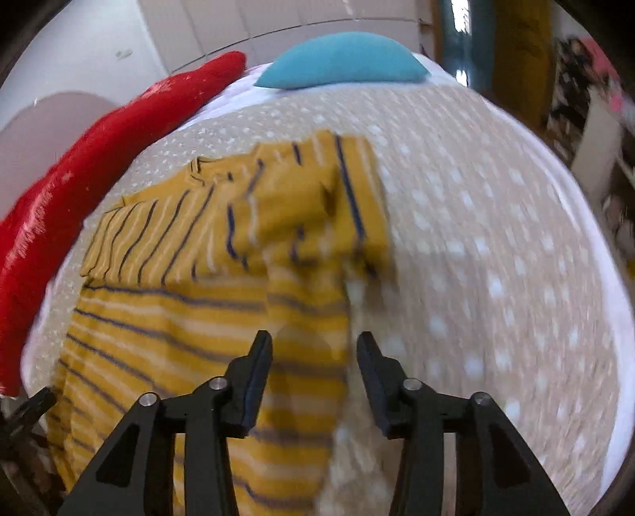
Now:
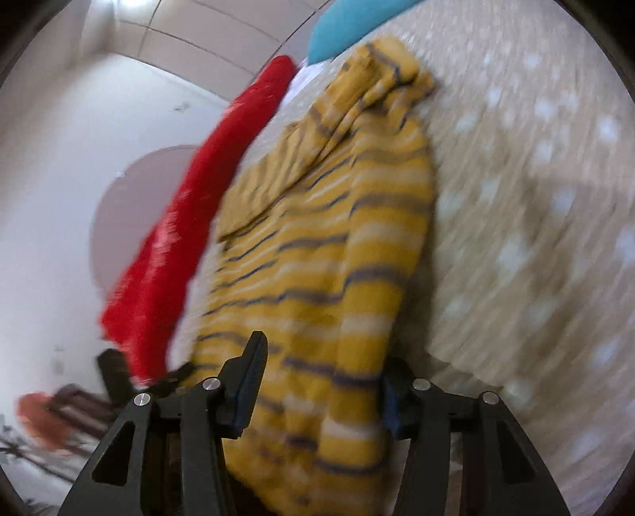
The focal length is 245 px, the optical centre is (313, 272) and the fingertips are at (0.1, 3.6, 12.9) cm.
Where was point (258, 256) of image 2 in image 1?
[124, 345]
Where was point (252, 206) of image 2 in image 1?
[123, 269]
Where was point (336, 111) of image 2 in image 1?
[257, 239]
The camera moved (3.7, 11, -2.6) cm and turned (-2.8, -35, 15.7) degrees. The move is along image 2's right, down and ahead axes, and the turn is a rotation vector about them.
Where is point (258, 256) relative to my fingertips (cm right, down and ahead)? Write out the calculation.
Same point in image 1: (124, 345)
Lens distortion: too large to triangulate
Estimated depth ≈ 25.9 cm
Right of the camera = (x - centre x) · depth / focal length = (258 - 313) · 25.9 / 245 = -5.8 cm
Down from the camera = (y - centre y) · depth / focal length = (256 - 272) · 25.9 / 245 = -1.7 cm
Offset = (right, down, depth) - fingertips = (-5.8, -1.7, 25.9) - (0.1, 3.6, 12.9) = (-5.9, -5.3, 13.0) cm
Between the fingers? no
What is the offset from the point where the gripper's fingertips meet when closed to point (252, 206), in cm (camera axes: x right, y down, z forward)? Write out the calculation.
Same point in image 1: (123, 269)
Lens distortion: too large to triangulate
Estimated depth ≈ 31.8 cm
Right of the camera ≈ -8.3 cm
Down from the camera ≈ -9.0 cm
Offset = (right, down, depth) - fingertips = (-8.3, -9.0, 31.8) - (0.1, 3.6, 12.9) = (-8.4, -12.6, 18.9) cm
Between the fingers? no
